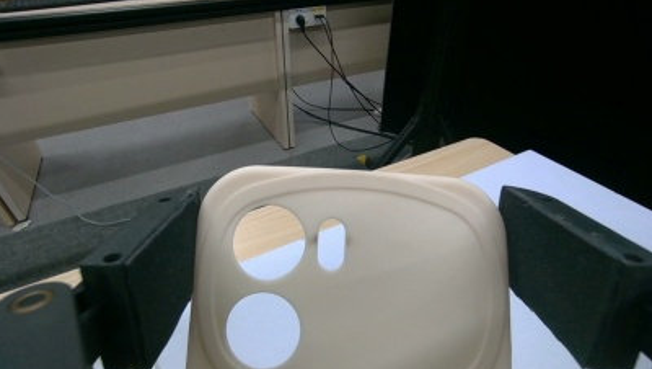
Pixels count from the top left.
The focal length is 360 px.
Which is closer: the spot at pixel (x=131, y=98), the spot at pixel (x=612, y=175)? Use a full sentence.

Checking the spot at pixel (x=131, y=98) against the spot at pixel (x=612, y=175), the one with less depth is the spot at pixel (x=612, y=175).

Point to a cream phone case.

(x=357, y=270)

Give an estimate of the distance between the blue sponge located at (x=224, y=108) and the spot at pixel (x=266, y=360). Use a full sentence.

This image doesn't seem to have a blue sponge in it.

